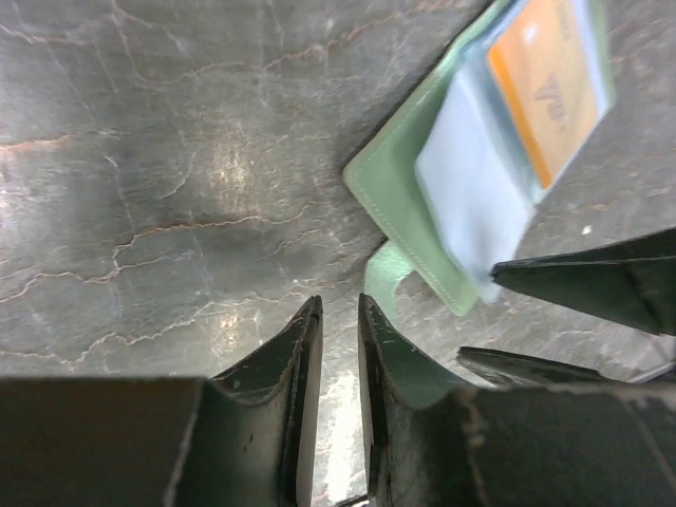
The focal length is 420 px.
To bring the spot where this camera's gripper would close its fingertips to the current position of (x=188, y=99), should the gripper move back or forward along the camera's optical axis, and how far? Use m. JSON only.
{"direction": "back", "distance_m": 0.022}

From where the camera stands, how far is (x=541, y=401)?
0.033m

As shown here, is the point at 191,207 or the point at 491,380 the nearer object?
the point at 191,207

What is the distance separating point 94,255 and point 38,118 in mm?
40

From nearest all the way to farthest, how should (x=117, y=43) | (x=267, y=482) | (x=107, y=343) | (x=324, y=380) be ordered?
1. (x=267, y=482)
2. (x=117, y=43)
3. (x=107, y=343)
4. (x=324, y=380)

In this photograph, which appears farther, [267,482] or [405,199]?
[405,199]

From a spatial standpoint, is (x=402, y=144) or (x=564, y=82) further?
(x=564, y=82)

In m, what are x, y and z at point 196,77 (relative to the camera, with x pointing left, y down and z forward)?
(0.045, -0.054, 0.126)

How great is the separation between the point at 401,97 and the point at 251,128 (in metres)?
0.064

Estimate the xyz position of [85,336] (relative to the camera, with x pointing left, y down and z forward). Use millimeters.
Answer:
(83, 26, 132)

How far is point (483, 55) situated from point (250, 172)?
0.111 m

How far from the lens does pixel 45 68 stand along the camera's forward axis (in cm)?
10.8

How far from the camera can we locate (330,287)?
17.6 cm

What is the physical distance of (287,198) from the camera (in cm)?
15.4

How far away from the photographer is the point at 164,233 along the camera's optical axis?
0.443 ft

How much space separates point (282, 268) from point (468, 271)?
9.0cm

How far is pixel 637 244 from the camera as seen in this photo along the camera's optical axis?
0.145m

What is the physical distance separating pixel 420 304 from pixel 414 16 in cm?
12.8

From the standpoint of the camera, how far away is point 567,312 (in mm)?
290

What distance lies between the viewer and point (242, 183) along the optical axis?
0.143 m

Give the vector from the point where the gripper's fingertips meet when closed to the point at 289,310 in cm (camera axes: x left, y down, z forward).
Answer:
(2.0, 0.3, 2.0)

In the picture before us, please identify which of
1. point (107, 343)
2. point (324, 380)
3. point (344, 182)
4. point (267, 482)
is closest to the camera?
point (267, 482)

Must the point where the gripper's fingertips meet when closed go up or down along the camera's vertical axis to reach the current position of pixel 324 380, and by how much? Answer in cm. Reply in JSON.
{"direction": "down", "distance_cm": 3.8}

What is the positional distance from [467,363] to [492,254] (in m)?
0.060

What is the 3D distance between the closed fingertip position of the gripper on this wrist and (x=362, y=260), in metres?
0.037

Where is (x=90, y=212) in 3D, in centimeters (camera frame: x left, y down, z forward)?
(7.6, -1.2, 12.2)

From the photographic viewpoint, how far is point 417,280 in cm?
20.2
